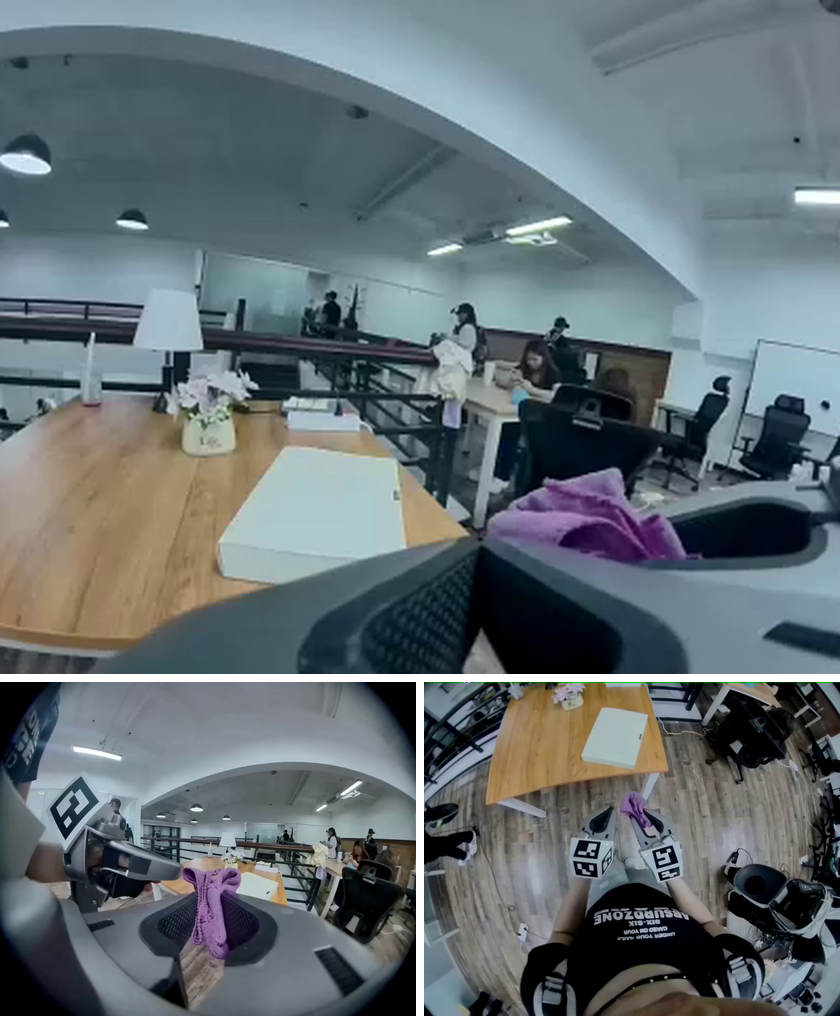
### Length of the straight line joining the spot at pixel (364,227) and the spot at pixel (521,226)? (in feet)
10

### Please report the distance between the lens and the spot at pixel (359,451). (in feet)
3

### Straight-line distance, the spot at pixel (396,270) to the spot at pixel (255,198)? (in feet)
9

